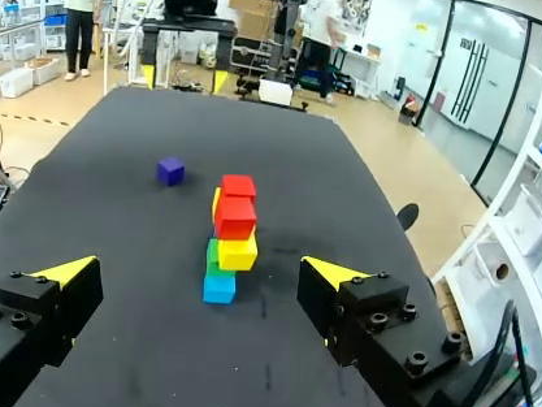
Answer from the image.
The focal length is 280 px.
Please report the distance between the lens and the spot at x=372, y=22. 389.9 centimeters.
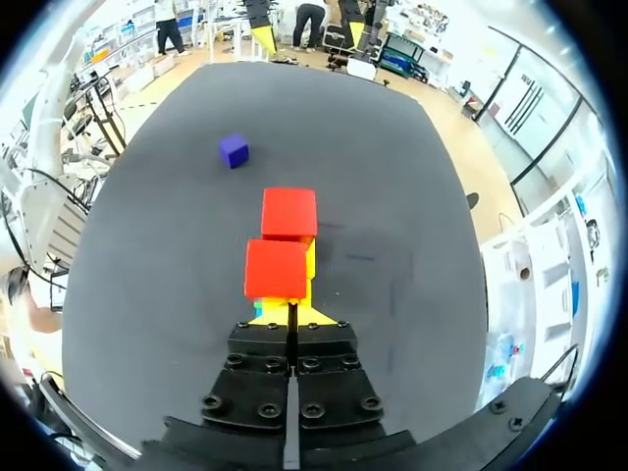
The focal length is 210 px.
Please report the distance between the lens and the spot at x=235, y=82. 37.7 centimeters.
